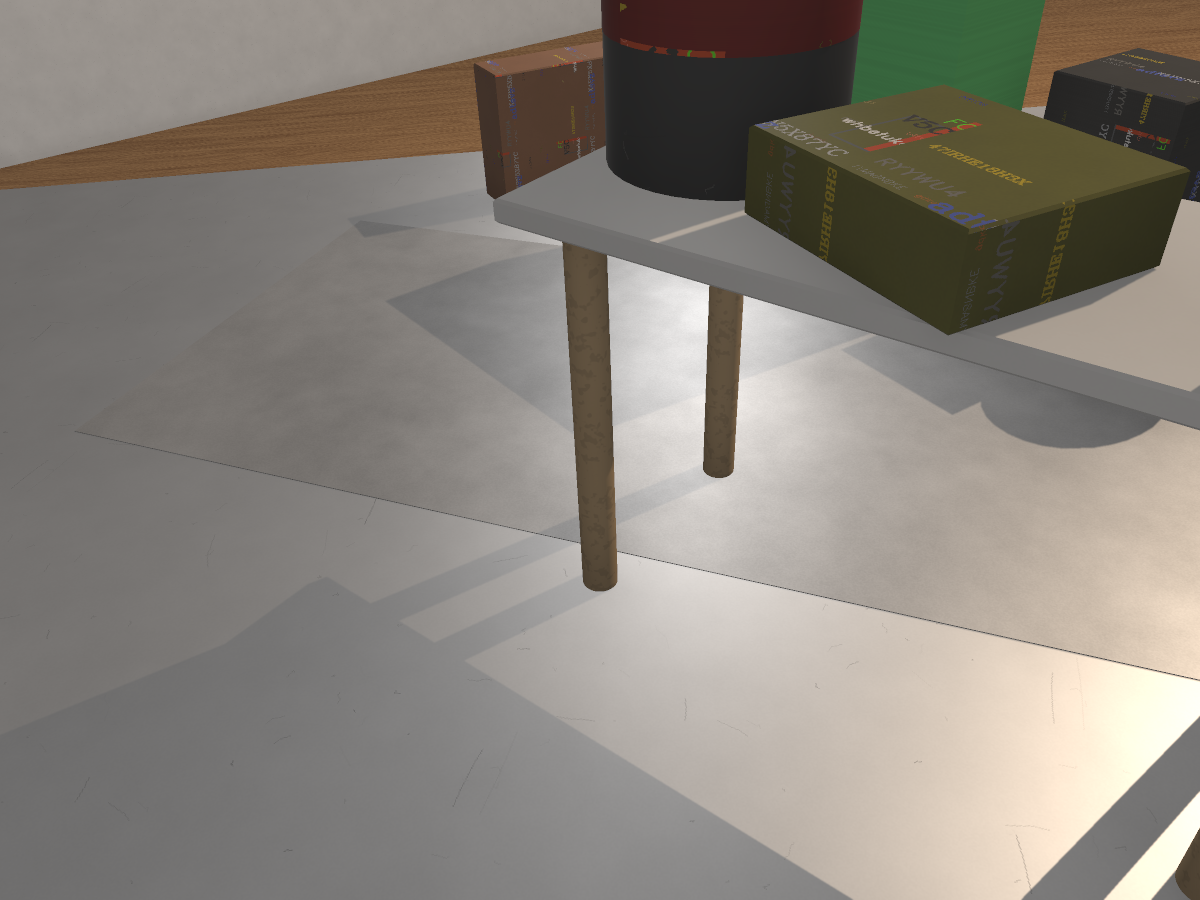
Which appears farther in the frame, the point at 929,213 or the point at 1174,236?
the point at 1174,236

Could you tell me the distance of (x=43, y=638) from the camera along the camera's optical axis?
0.36 meters

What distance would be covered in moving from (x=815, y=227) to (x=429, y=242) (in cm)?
42.3

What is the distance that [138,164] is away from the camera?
256.2 cm

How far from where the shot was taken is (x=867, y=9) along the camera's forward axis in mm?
479

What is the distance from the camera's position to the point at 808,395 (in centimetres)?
47.4

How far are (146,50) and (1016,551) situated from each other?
290.1 cm

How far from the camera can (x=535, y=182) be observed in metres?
0.30

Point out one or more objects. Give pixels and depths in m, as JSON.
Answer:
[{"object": "box", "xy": [961, 202], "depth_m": 0.216}]

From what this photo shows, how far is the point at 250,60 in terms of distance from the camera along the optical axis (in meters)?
2.85

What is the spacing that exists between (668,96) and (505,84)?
0.38 metres

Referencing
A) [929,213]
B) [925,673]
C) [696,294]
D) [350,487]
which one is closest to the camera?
[929,213]

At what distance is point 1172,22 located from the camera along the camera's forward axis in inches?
132.04

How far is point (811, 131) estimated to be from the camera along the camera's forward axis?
0.26 m

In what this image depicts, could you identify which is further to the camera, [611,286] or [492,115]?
[492,115]

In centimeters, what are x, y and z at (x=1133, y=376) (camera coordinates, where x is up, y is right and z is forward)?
(1.5, 11.1, 20.4)

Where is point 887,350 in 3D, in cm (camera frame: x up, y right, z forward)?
(5.1, 14.8, 50.5)

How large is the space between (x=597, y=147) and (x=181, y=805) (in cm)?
50.8
